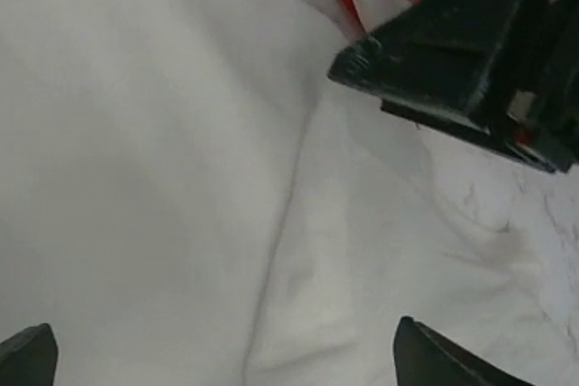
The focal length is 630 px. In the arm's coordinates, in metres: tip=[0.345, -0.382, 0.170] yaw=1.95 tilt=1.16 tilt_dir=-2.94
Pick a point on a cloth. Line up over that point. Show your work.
Cloth: pixel (82, 131)
Spot straight below the gripper: (101, 378)
Offset right in the picture ≈ -0.015 m
Offset up in the picture ≈ 0.116 m
Picture right, in the arm's axes = (cos(yaw), sin(yaw)) = (cos(1.95), sin(1.95)) = (-0.370, 0.929)
Picture up, in the arm's axes = (-sin(yaw), cos(yaw)) = (-0.929, -0.370)
Move = offset right · picture right + offset up · picture up = -0.015 · (-0.370, 0.929) + 0.116 · (-0.929, -0.370) = (-0.102, -0.057) m
Target = tip + move = (0.345, -0.382) + (-0.102, -0.057) = (0.243, -0.439) m
Length of the move = √((-0.102)² + (-0.057)²) = 0.117 m
Lined up before the move (within 0.02 m)? 0.117 ≥ 0.02, so no
